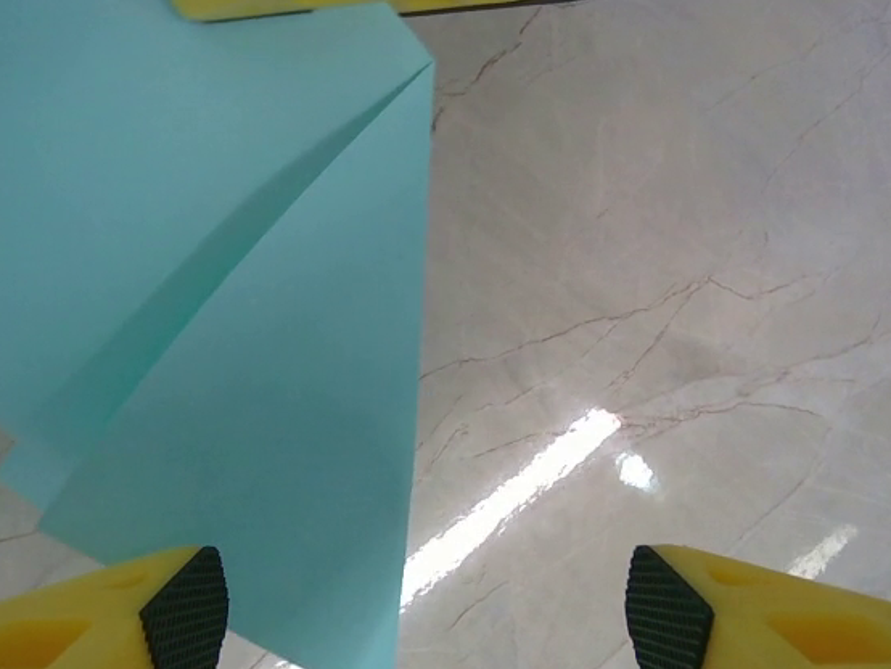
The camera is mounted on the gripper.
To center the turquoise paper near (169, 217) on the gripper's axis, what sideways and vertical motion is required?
Shift 43 millimetres left and 44 millimetres up.
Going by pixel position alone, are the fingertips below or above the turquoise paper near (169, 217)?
In the picture, the fingertips are below the turquoise paper near (169, 217).
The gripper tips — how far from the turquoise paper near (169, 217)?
My estimate: 71 millimetres.
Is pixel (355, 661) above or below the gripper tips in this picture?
Pixel (355, 661) appears below the gripper tips in the picture.
